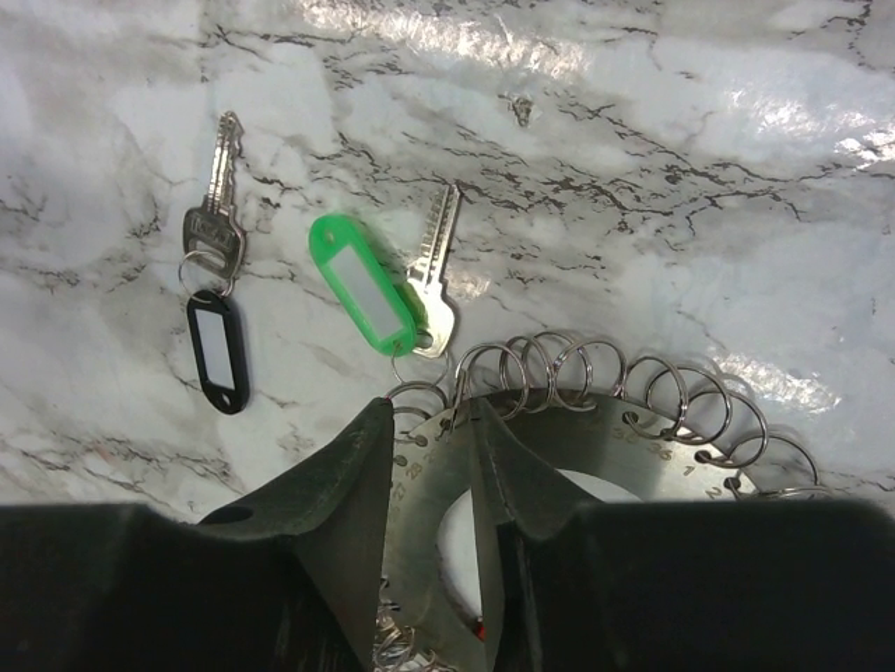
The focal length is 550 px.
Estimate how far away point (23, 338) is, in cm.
23.5
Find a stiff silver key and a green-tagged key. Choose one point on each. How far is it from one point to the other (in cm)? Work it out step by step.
Stiff silver key: at (427, 272), depth ≈ 16.4 cm
Green-tagged key: at (346, 262), depth ≈ 16.8 cm
Gap in the image plane ≈ 2.5 cm
Depth gap = 16.8 - 16.4 = 0.4 cm
Total distance = √(gap in the image plane² + depth gap²) = √(2.5² + 0.4²) = 2.5 cm
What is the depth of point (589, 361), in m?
0.159
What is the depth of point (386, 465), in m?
0.135
